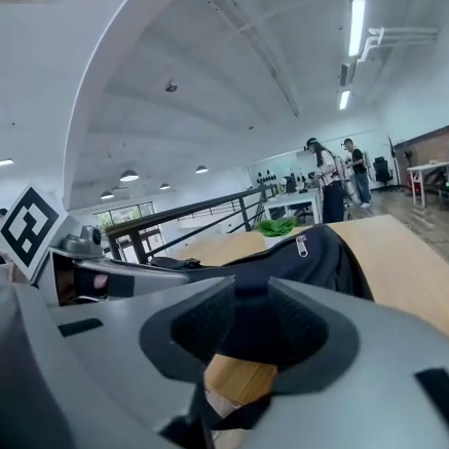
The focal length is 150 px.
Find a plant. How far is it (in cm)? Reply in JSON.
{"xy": [282, 226], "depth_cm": 50.6}
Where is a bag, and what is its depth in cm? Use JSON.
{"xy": [315, 257], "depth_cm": 18.0}
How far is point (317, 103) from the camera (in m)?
4.390
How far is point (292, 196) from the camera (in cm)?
252.6
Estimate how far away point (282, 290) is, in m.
0.090
